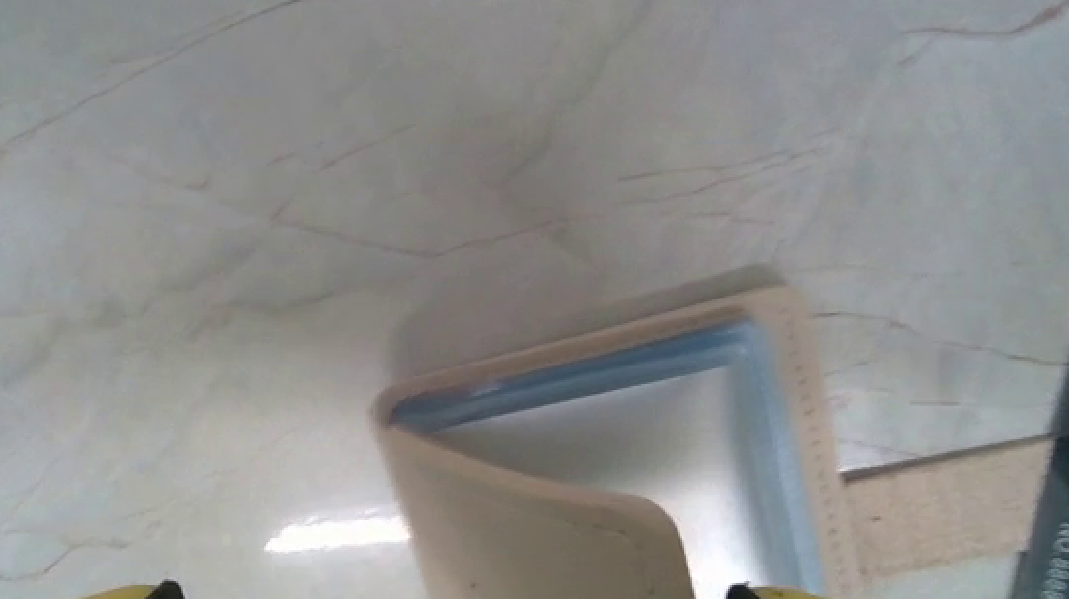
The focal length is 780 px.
[request] Between the short tan strap at (943, 511) and the marble-look table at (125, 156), what's the distance? Reply in plain English.
[reply] Looks like 170 millimetres.
[request] camera to the marble-look table distance pls
Reply in plain English.
[reply] Depth: 143 millimetres.
[request] Determine the length of the short tan strap. Reply in plain English.
[reply] I'd guess 36 millimetres.
[request] What depth does the camera see the short tan strap at? Reply in plain English.
[reply] Its depth is about 149 millimetres.
